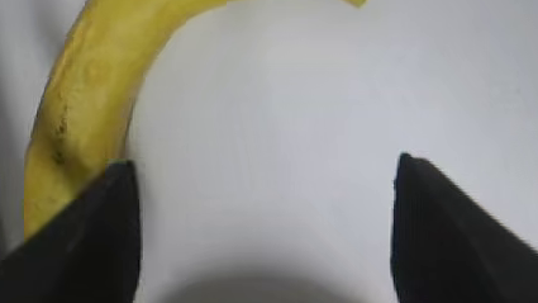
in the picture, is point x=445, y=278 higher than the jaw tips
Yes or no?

No

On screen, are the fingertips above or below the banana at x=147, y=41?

Below

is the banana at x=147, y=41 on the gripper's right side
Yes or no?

No

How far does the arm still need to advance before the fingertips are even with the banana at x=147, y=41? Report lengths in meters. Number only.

0.115

